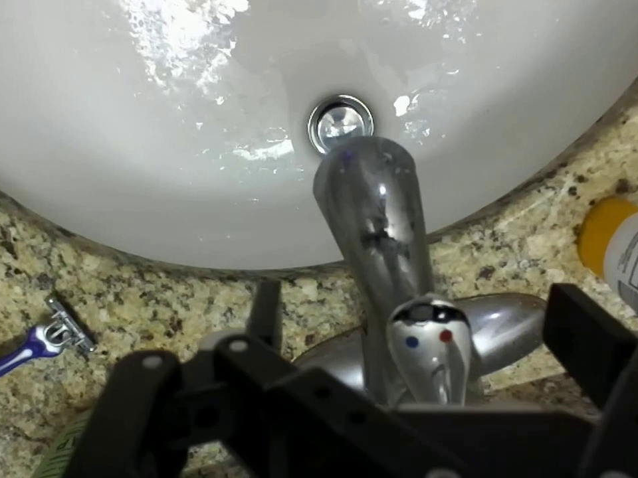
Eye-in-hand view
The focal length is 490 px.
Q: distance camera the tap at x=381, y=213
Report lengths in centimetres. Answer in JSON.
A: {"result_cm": 18.8}
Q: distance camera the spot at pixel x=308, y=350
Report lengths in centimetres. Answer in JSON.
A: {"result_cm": 29.6}
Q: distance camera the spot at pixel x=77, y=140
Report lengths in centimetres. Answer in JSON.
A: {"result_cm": 25.8}
